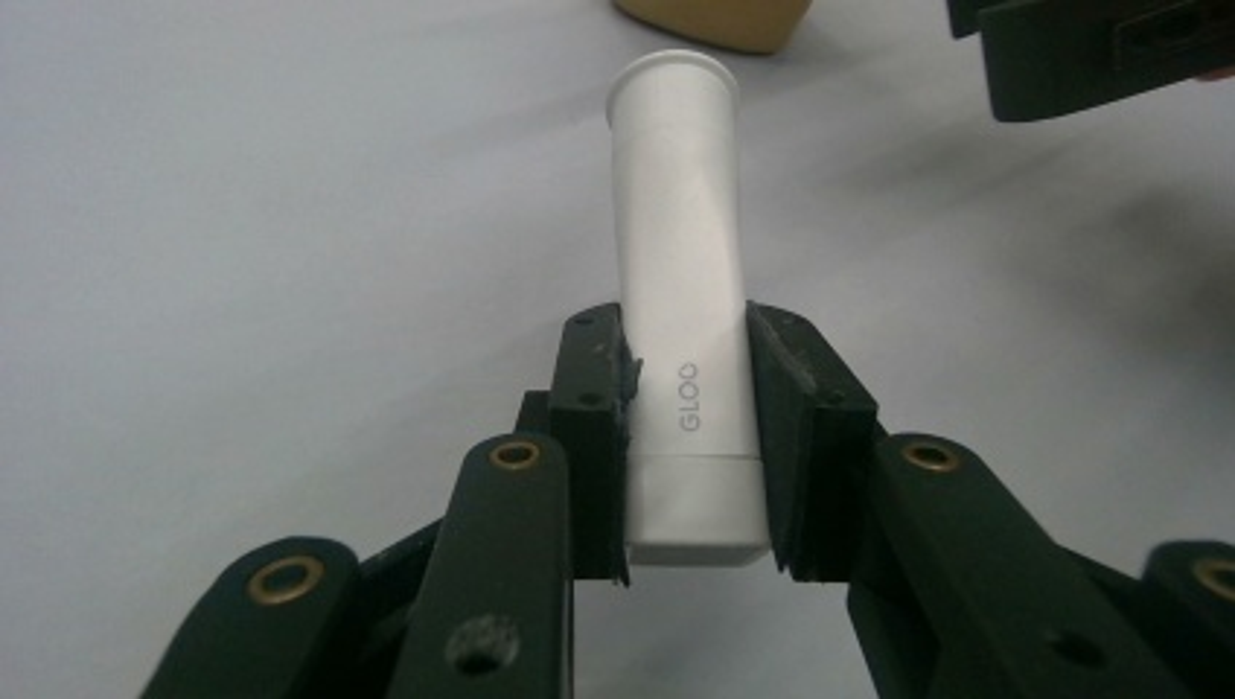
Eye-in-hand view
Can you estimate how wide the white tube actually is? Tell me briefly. About 1.7 cm, judging by the image.
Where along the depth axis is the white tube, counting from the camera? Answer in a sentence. The depth is 7.9 cm.
